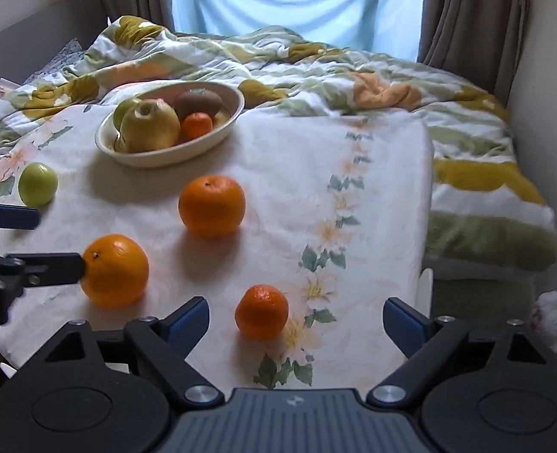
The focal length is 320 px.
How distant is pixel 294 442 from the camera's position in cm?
4.5

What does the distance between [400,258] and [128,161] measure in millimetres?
281

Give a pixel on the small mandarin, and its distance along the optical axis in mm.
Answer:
(262, 312), 189 mm

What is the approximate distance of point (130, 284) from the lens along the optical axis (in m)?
0.202

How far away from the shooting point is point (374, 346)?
0.619 feet

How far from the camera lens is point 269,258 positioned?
25.0 cm

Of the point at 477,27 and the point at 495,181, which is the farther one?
the point at 477,27

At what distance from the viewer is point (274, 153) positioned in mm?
344

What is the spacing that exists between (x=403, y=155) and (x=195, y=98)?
254mm

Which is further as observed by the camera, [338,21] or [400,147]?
[338,21]

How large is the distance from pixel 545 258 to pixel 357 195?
0.354m

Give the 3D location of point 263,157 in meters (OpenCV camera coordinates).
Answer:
(-0.017, -0.074, 0.339)

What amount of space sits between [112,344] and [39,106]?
1.202 meters

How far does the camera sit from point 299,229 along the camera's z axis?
0.270 metres

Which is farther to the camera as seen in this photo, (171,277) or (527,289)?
(527,289)

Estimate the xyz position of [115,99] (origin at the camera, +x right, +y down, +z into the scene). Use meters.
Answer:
(-0.491, -0.377, 0.812)

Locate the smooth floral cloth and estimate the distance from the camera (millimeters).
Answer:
(379,164), 325 millimeters

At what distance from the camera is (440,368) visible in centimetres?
6.3

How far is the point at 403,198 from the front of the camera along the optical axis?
0.919 ft
